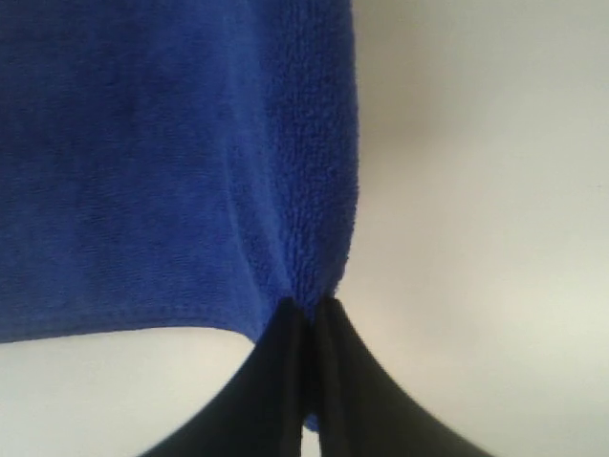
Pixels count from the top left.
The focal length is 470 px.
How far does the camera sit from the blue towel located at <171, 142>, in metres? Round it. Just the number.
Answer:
0.18
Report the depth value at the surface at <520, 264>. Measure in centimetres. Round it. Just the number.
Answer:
19
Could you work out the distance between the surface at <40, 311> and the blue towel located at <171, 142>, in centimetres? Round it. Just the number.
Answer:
8
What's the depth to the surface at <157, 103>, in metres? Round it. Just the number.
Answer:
0.17
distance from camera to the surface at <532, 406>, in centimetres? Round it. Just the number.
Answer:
21
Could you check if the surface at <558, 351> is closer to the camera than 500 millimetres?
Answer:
yes
